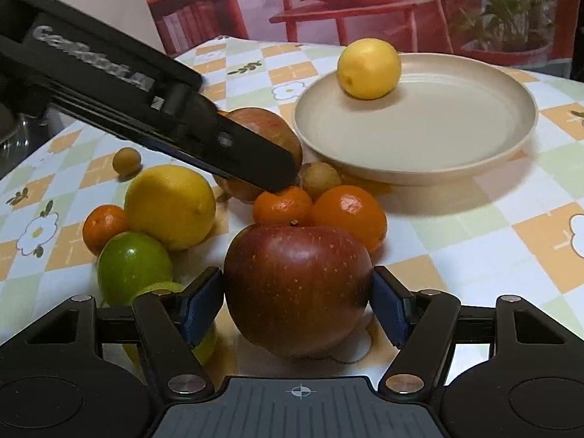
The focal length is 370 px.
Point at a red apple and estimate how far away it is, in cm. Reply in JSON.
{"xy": [298, 286], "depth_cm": 11.7}
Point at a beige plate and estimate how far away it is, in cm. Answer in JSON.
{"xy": [455, 116], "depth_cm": 28.6}
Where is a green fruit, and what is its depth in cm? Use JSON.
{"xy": [133, 261], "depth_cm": 18.5}
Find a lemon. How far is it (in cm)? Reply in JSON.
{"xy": [369, 65], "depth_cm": 30.3}
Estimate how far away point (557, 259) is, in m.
0.166
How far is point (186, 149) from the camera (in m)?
0.119
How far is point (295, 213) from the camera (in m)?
0.212
